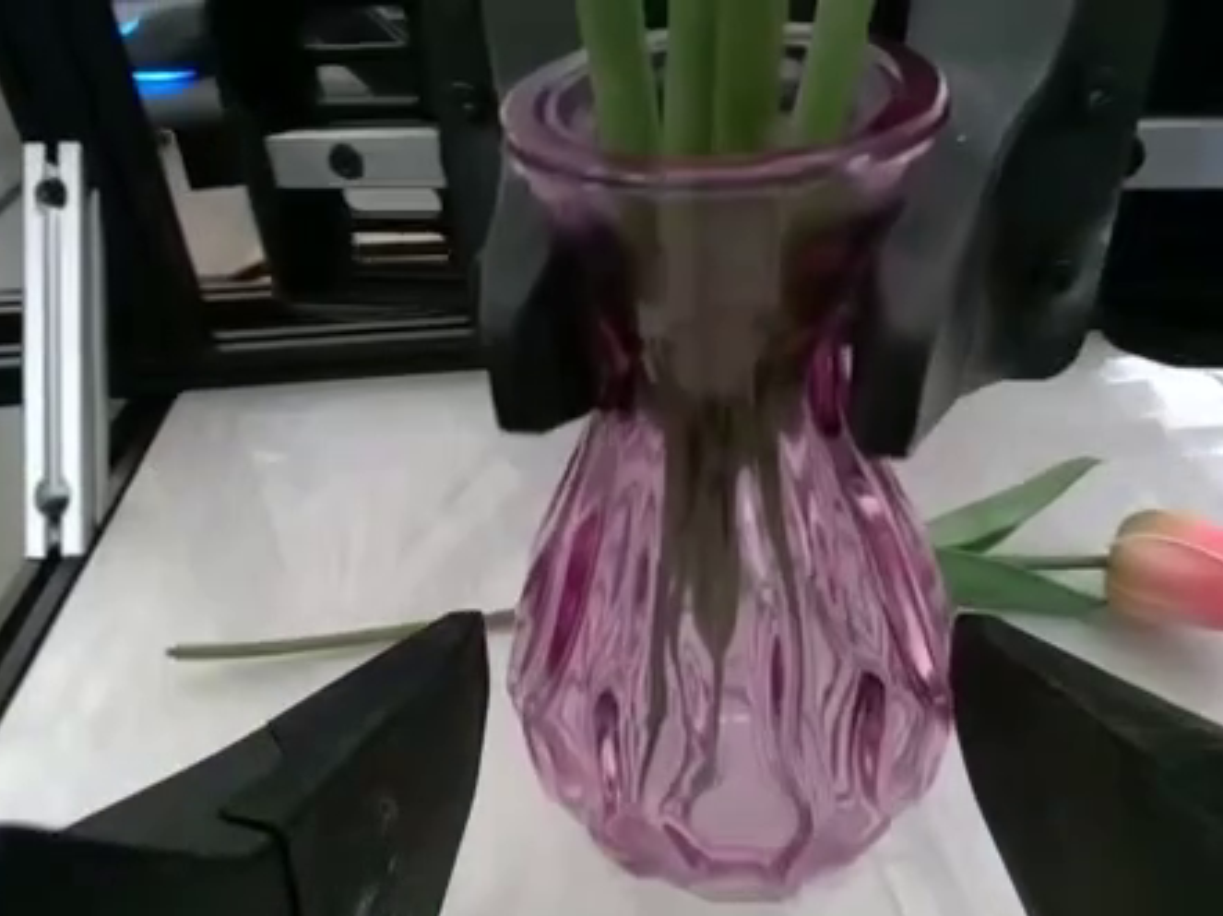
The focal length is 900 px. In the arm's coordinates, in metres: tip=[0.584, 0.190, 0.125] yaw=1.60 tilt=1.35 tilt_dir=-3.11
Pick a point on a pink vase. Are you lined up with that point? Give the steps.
Pink vase: pixel (726, 579)
Spot straight below the gripper: (722, 653)
Offset right in the picture ≈ -0.001 m
Offset up in the picture ≈ -0.011 m, ignoring height (the point only appears above the landing spot because of the viewpoint)
Picture right, in the arm's axes = (cos(yaw), sin(yaw)) = (cos(1.60), sin(1.60)) = (-0.029, 1.000)
Picture up, in the arm's axes = (-sin(yaw), cos(yaw)) = (-1.000, -0.029)
Move = offset right · picture right + offset up · picture up = -0.001 · (-0.029, 1.000) + (-0.011) · (-1.000, -0.029) = (0.011, -0.001) m
Goal = tip + move = (0.584, 0.190) + (0.011, -0.001) = (0.595, 0.189) m
Length of the move = √(0.011² + (-0.001)²) = 0.011 m
Lined up (within 0.02 m)? 0.011 < 0.02, so yes
